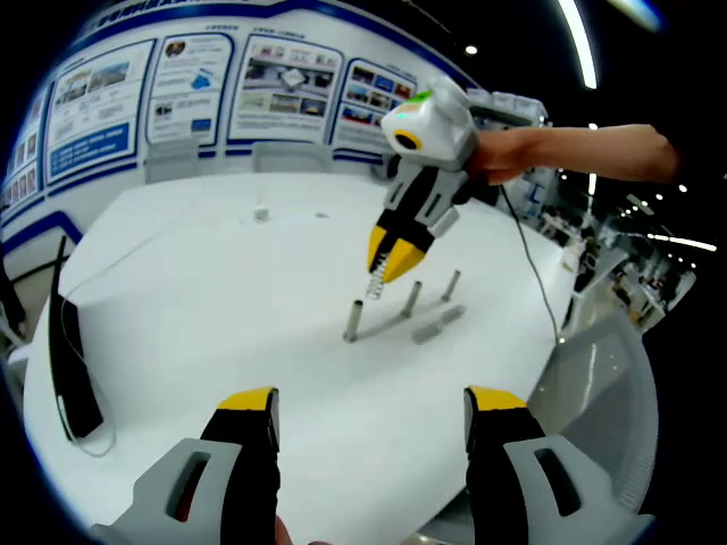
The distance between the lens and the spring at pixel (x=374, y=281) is 246 millimetres.
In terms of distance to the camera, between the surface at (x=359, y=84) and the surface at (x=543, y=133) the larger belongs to the surface at (x=359, y=84).
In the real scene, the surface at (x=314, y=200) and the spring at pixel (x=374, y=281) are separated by 557 millimetres, point to point.
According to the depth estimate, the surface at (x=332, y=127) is 2042 millimetres from the camera.
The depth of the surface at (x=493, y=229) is 1000 millimetres.
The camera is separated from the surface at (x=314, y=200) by 715 millimetres.
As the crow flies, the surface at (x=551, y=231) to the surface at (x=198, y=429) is 6210 millimetres.
